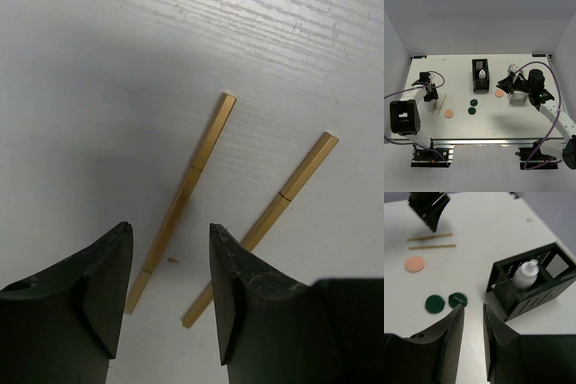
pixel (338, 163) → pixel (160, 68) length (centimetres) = 11
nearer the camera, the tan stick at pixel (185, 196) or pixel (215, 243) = pixel (215, 243)
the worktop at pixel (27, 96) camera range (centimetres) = 15
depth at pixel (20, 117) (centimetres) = 16
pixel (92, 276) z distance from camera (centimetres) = 9
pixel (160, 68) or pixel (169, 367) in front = pixel (160, 68)
